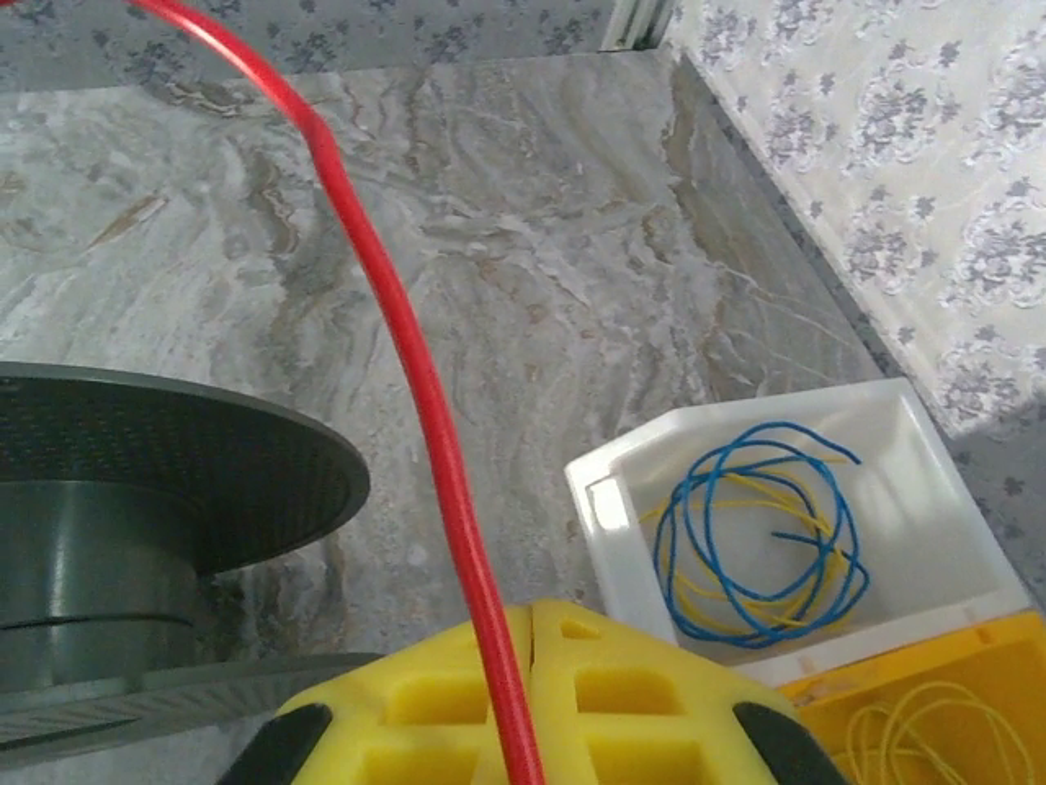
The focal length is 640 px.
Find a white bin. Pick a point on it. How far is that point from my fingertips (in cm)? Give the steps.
Where the fingertips would meet: pixel (532, 635), depth ≈ 9.3 cm
White bin: pixel (942, 573), depth ≈ 31.7 cm
Ahead = object depth - fingertip depth = 31.7 - 9.3 = 22.4 cm
Right of the fingertips ≈ 20.8 cm
Down from the fingertips ≈ 5.5 cm
Straight-line distance = sqrt(ahead^2 + right^2 + down^2) = sqrt(22.4^2 + 20.8^2 + 5.5^2) = 31.1 cm
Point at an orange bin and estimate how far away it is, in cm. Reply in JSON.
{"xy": [997, 658], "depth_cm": 28.9}
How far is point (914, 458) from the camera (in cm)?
32.7
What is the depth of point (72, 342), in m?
0.34
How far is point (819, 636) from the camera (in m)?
0.32
